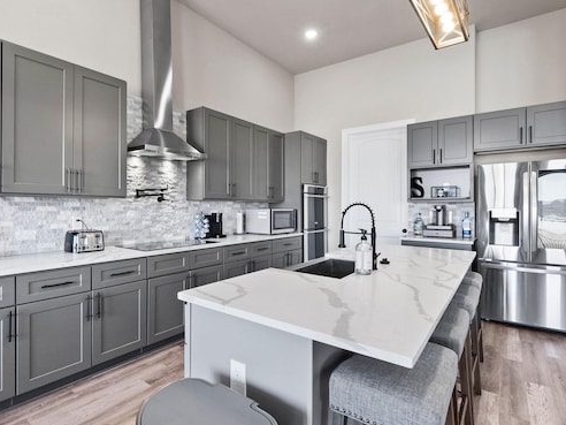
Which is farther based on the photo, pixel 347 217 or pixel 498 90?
pixel 347 217

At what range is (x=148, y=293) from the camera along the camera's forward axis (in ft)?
9.00

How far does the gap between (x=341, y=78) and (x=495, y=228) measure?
10.2 feet

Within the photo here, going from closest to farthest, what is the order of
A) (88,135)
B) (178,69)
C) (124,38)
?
1. (88,135)
2. (124,38)
3. (178,69)

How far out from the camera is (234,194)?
13.4 feet

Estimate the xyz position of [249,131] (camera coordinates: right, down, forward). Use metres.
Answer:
(-0.45, -1.05, 4.33)

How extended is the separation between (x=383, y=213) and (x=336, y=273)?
2778mm

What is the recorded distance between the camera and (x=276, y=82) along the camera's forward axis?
5419mm

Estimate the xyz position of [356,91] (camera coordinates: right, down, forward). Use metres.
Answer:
(1.11, -1.87, 5.23)

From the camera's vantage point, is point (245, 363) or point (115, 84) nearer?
point (245, 363)

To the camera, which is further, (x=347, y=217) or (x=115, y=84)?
(x=347, y=217)

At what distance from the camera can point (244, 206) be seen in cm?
472

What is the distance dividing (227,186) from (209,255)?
3.30ft

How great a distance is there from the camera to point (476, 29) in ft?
14.4

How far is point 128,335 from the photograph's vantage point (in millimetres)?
2595

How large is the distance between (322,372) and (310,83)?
17.1 feet

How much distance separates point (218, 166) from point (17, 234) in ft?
6.68

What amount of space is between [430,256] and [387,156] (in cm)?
256

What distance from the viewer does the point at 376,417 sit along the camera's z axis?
3.77ft

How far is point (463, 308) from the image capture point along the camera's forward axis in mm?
2114

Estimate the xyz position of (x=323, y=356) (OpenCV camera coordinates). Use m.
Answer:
(0.15, 0.56, 1.32)

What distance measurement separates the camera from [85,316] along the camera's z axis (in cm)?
231

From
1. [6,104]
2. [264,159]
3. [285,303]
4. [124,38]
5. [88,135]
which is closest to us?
[285,303]
